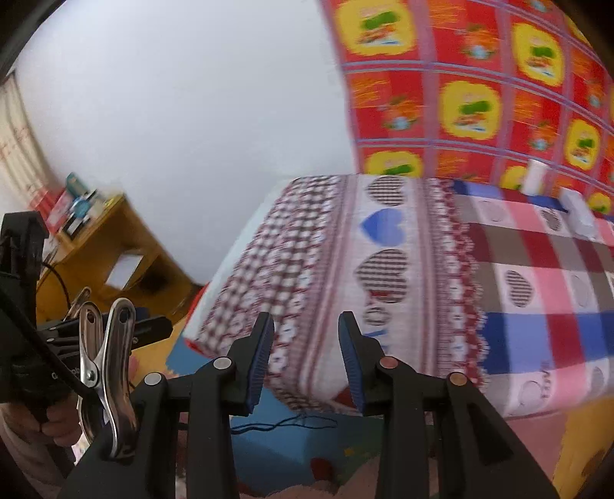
How far does the camera sit from the wooden desk at pixel (115,246)?
=> 1043 mm.
What distance separates the patterned bedspread at pixel (384,269) from the camera?
=> 277 mm.
In terms of distance from the camera, by what margin does pixel (170,103) exceed pixel (358,242)?
=> 92 mm.
Tell me the distance between the camera and pixel (414,137).
=> 327 mm.
Is pixel (466,190) more than 150 mm from where the picture was taken? Return a boolean.
=> True
How far does the patterned bedspread at pixel (384,269) sit from the wooden desk at pixel (115,246)?
=> 1430 mm.
